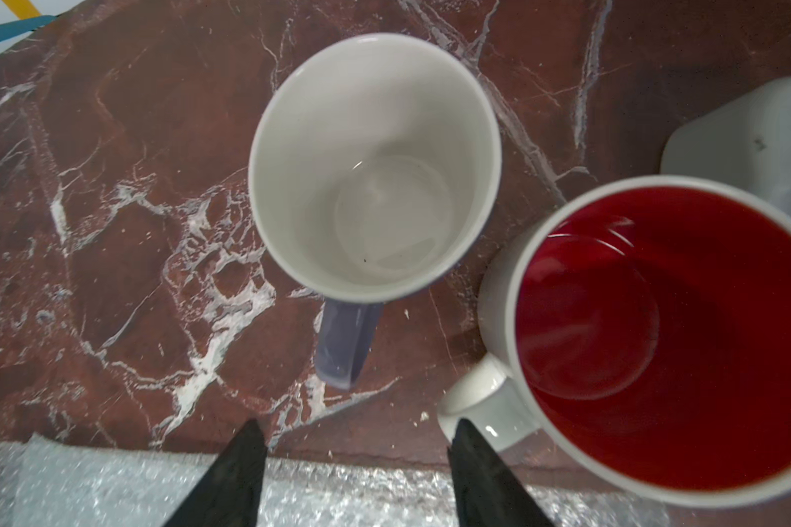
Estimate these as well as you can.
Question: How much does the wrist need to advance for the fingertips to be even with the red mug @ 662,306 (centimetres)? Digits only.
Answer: 6.0

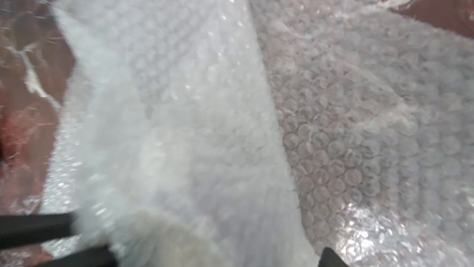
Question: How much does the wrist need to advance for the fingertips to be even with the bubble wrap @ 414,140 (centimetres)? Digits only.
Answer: 4.6

